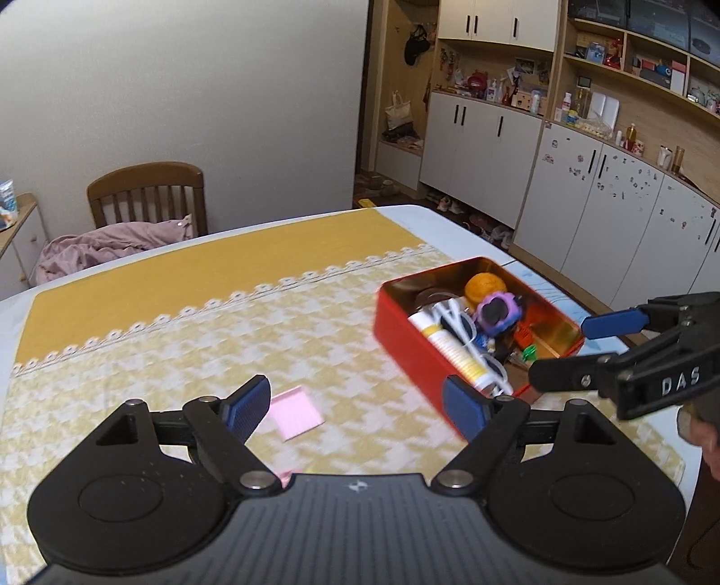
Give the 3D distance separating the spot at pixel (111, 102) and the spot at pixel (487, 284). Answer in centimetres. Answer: roughly 116.3 centimetres
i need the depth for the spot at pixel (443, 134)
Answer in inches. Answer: roughly 91.5 inches
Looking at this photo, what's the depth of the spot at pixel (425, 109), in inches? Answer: roughly 100.6 inches
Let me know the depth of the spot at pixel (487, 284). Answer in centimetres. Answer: roughly 39.1 centimetres
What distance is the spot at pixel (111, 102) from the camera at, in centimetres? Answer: roughly 71.5 centimetres
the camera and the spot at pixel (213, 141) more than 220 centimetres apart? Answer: no
